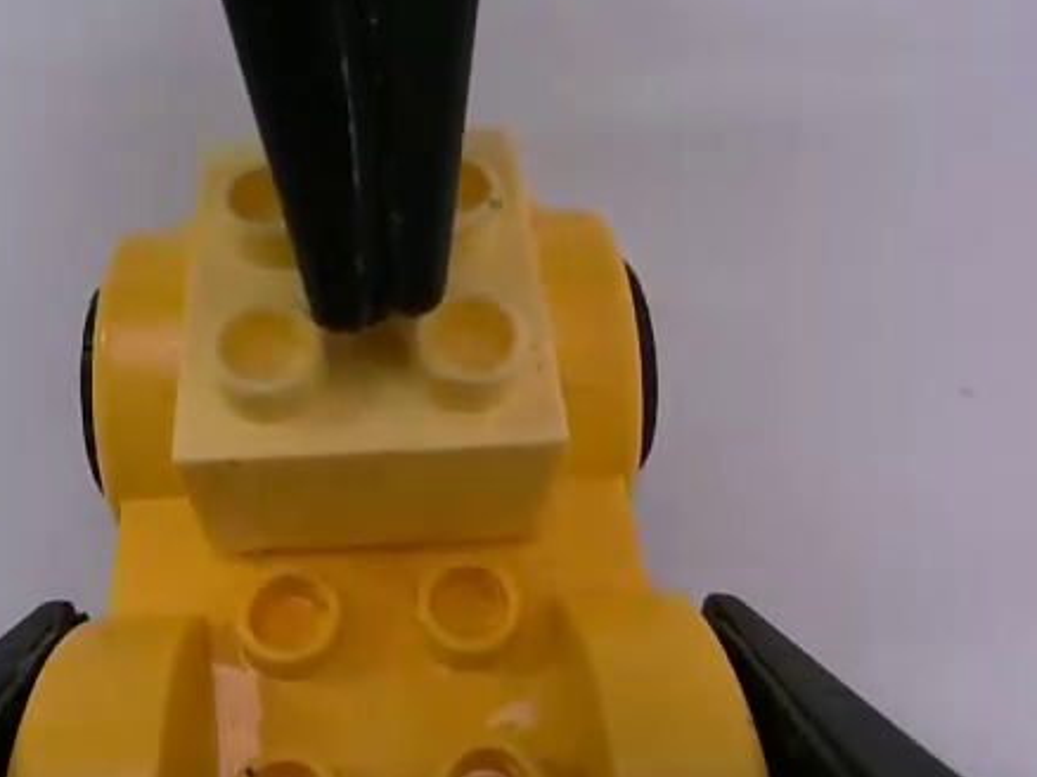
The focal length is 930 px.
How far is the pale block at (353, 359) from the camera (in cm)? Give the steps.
Real span: about 3.3 cm
Endpoints: (178, 390), (549, 325)
Span in the image = sqrt((549 - 178)^2 + (390 - 325)^2) = 377 px
Distance = focal length * real span / span in the image = 930 * 3.3 / 377 = 8.1 cm
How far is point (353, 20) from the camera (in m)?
0.060
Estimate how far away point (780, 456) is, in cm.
11.6
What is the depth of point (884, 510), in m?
0.111
